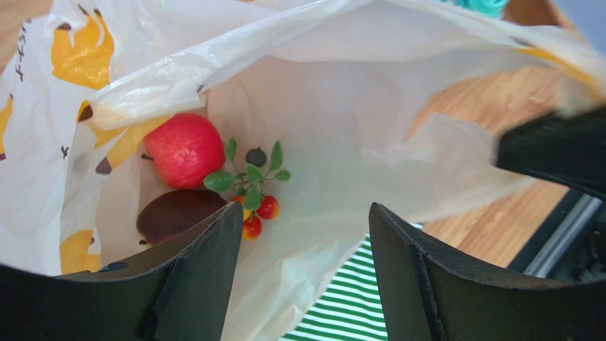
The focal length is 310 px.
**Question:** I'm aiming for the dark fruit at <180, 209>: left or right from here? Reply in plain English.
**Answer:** In the photo, the dark fruit at <180, 209> is found to the left of the gripper.

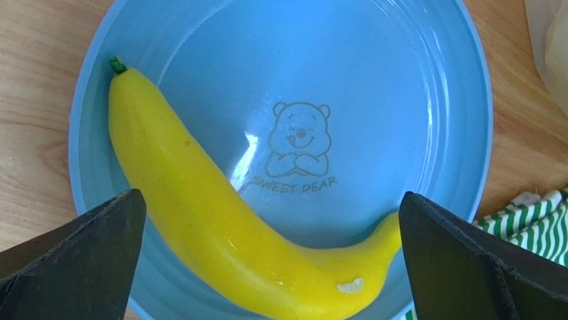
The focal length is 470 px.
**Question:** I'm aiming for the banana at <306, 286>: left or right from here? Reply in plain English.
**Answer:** In the photo, the banana at <306, 286> is found to the right of the gripper.

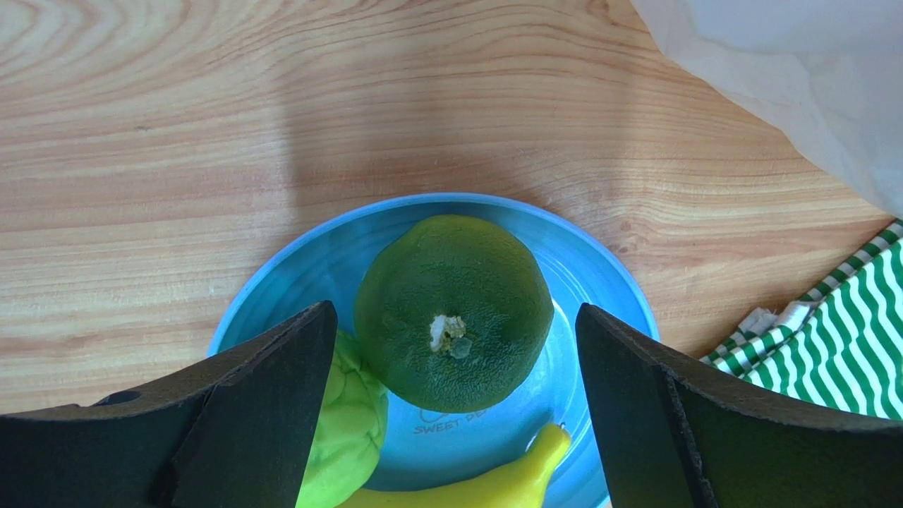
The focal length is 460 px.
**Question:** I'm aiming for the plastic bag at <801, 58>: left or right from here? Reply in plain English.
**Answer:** In the photo, the plastic bag at <801, 58> is found to the right of the gripper.

